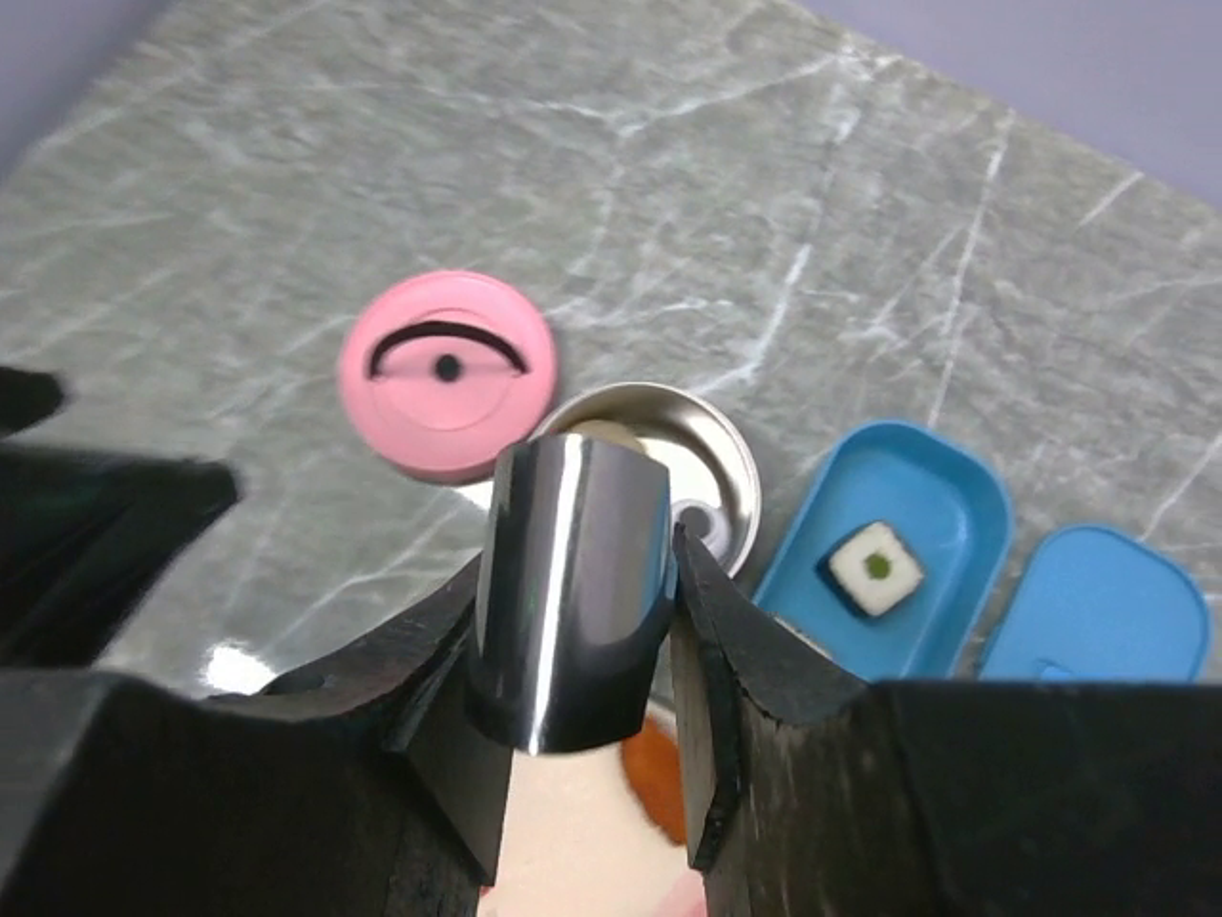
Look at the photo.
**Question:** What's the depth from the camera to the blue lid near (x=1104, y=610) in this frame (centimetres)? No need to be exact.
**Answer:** 41

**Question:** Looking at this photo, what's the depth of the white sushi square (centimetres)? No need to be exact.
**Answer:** 40

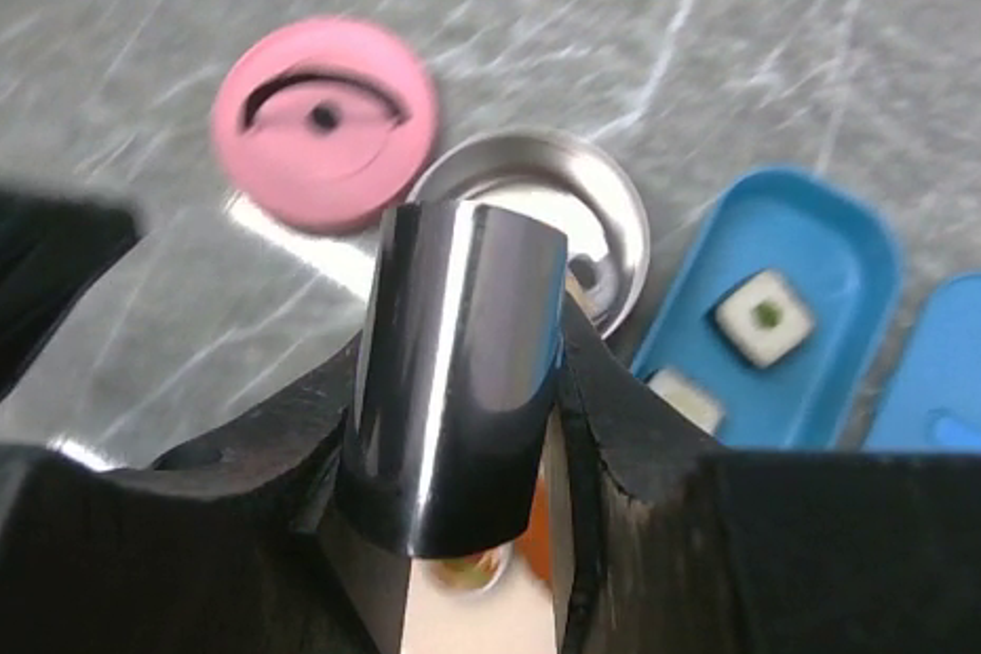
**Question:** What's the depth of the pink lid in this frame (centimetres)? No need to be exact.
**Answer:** 46

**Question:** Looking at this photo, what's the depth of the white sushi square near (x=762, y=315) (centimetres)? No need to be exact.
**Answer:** 43

